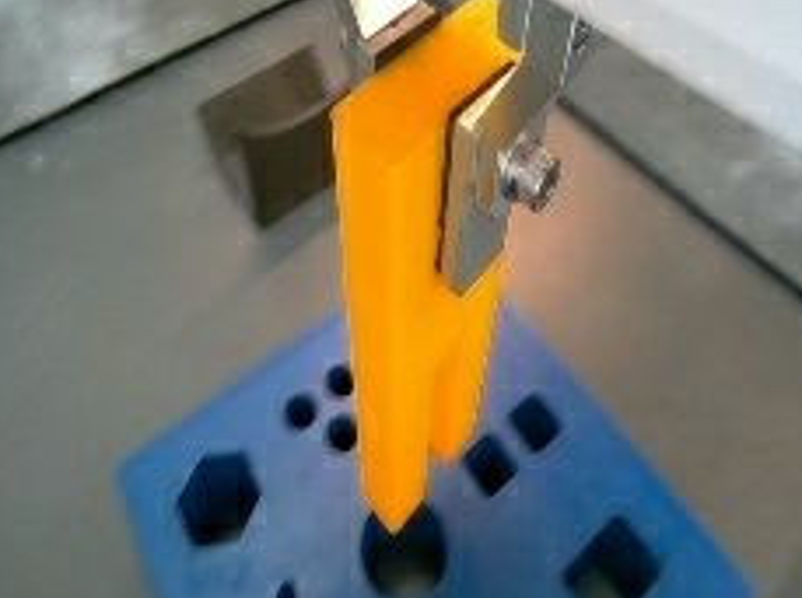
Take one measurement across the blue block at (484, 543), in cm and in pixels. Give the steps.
Physical span ≈ 27.0 cm
Opposite edges: (146, 565), (702, 530)
Span in the image = √((702 - 146)² + (565 - 530)²) = 557 px
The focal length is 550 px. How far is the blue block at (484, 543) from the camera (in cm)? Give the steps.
Depth = focal length × physical span / span in the image = 550 × 27.0 / 557 = 26.7 cm
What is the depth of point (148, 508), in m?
0.277
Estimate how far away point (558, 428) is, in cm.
29.8
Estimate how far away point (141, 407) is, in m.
0.366
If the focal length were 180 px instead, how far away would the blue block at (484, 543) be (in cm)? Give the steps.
Depth = focal length × physical span / span in the image = 180 × 27.0 / 557 = 8.7 cm
